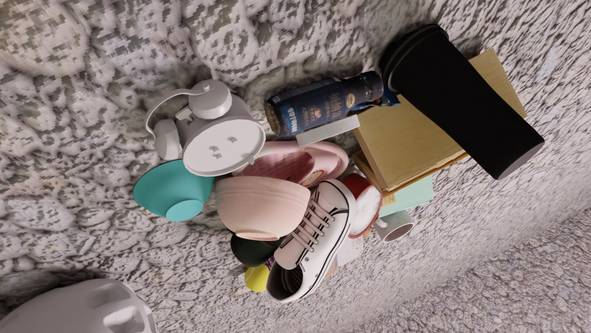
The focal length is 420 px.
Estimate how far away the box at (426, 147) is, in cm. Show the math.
Edge pixels: (354, 160), (510, 84)
Actual size across the view ~ 28.8 cm
Size in the image = sqrt((510 - 354)**2 + (160 - 84)**2) = 174 px
Distance = focal length * actual size / size in the image = 420 * 28.8 / 174 = 69.5 cm
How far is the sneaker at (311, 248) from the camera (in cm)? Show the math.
Edge pixels: (347, 187), (276, 300)
Actual size across the view ~ 22.5 cm
Size in the image = sqrt((347 - 276)**2 + (300 - 187)**2) = 133 px
Distance = focal length * actual size / size in the image = 420 * 22.5 / 133 = 71.1 cm
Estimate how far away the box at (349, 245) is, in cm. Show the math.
Edge pixels: (353, 166), (331, 275)
Actual size across the view ~ 21.9 cm
Size in the image = sqrt((353 - 331)**2 + (275 - 166)**2) = 111 px
Distance = focal length * actual size / size in the image = 420 * 21.9 / 111 = 82.9 cm
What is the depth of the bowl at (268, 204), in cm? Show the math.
Edge pixels: (215, 201), (306, 209)
Actual size across the view ~ 14.2 cm
Size in the image = sqrt((306 - 215)**2 + (209 - 201)**2) = 91 px
Distance = focal length * actual size / size in the image = 420 * 14.2 / 91 = 65.5 cm
